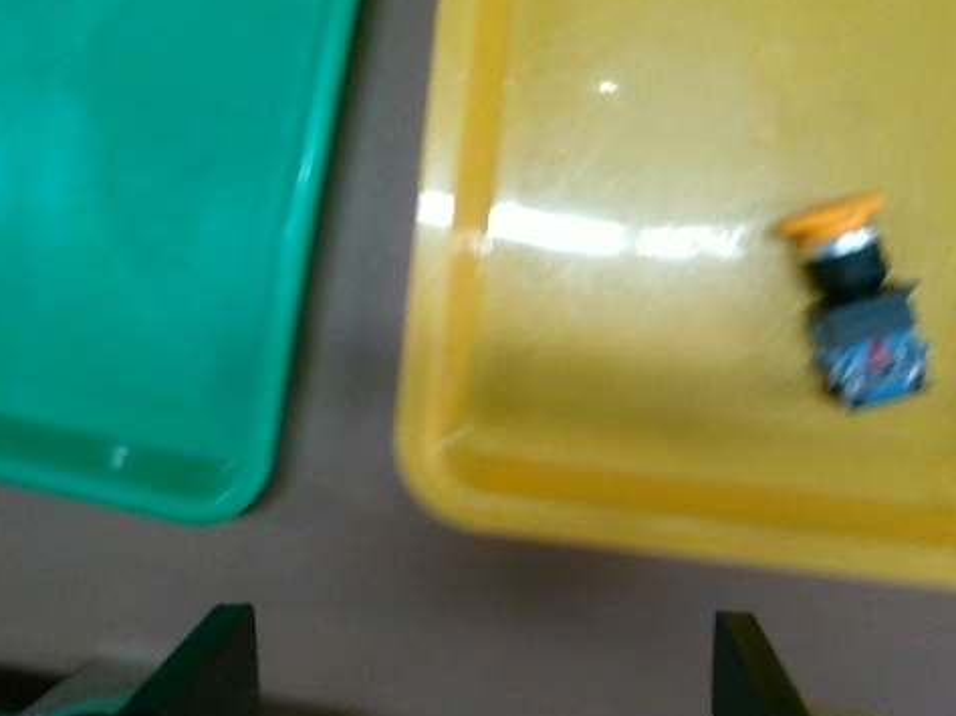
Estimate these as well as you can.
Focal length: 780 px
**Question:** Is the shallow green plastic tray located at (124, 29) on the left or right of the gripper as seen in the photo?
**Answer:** left

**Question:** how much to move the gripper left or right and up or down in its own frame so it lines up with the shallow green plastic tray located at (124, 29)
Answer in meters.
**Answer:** 0.162 left, then 0.172 up

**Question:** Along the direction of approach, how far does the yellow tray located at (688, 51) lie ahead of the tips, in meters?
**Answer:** 0.169

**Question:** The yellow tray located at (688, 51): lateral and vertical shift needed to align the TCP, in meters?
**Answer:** 0.071 right, then 0.160 up

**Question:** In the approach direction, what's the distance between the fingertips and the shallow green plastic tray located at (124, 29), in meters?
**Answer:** 0.181

